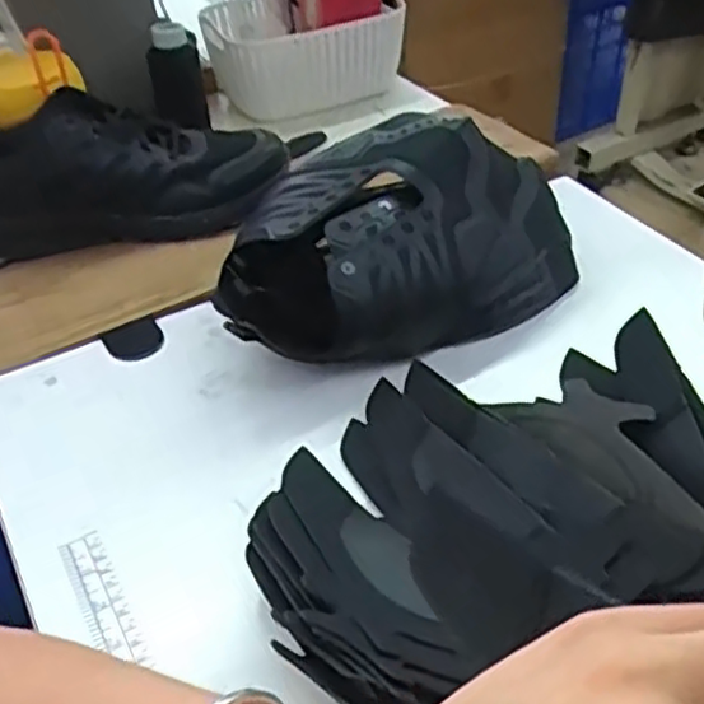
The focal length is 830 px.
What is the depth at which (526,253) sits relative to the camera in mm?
586

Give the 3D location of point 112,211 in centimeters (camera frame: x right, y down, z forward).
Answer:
(-19.1, -11.2, 66.8)

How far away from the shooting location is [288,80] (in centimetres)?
91.9

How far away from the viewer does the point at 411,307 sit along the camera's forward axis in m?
0.546

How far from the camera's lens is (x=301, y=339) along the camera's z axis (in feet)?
1.757

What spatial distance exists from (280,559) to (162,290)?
0.952ft

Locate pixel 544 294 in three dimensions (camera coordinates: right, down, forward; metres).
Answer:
(0.141, -0.042, 0.606)

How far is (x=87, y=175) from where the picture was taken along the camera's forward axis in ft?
2.258

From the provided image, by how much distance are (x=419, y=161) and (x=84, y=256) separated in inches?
11.51

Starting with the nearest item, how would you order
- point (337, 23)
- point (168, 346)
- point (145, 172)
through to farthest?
point (168, 346) → point (145, 172) → point (337, 23)

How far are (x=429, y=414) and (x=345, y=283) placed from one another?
0.344ft

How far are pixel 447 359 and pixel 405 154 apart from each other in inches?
6.03

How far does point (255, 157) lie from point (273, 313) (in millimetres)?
233

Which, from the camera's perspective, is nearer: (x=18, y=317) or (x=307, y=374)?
(x=307, y=374)

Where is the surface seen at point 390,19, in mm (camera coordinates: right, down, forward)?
(41, -359, 892)

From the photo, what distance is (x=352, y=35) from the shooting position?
34.47 inches

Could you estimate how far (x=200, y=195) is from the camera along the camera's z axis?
2.280 ft

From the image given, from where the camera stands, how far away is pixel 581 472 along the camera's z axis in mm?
430

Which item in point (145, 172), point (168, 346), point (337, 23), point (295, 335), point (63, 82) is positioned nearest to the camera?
point (295, 335)

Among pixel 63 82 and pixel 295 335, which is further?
pixel 63 82

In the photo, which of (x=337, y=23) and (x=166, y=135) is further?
(x=337, y=23)

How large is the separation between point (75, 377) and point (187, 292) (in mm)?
111

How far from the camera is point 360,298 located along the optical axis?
536 mm
